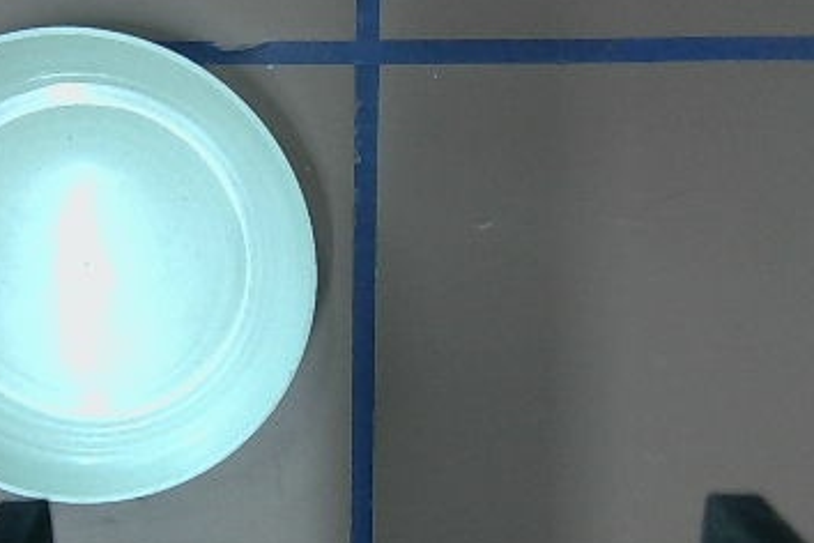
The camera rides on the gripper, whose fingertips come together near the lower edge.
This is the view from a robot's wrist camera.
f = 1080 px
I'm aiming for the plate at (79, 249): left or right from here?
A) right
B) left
B) left

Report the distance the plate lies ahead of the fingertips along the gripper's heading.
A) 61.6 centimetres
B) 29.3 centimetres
B) 29.3 centimetres

